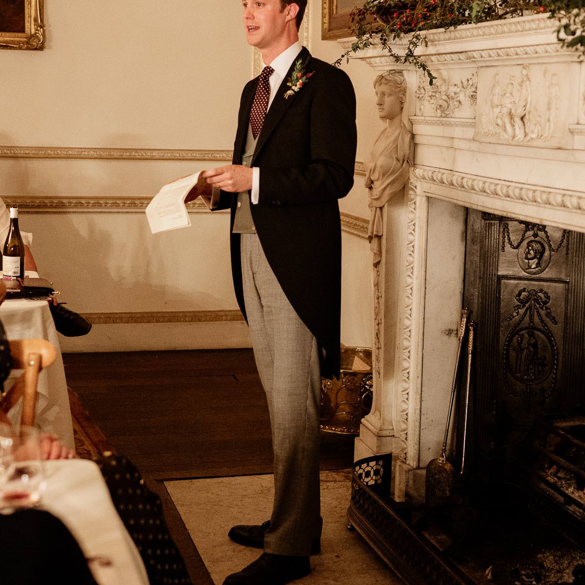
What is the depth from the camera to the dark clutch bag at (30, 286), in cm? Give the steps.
Edge pixels: (6, 290), (55, 291)
Real span parallel to the image plane ~ 17.8 cm
Span in the image = sqrt((55 - 6)**2 + (291 - 290)**2) = 49 px
Focal length ~ 930 px
Distance = focal length * real span / span in the image = 930 * 17.8 / 49 = 337.8 cm
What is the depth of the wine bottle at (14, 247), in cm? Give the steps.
Edge pixels: (13, 206), (13, 278)
Real span parallel to the image plane ~ 28.4 cm
Span in the image = 278 - 206 = 72 px
Distance = focal length * real span / span in the image = 930 * 28.4 / 72 = 366.8 cm
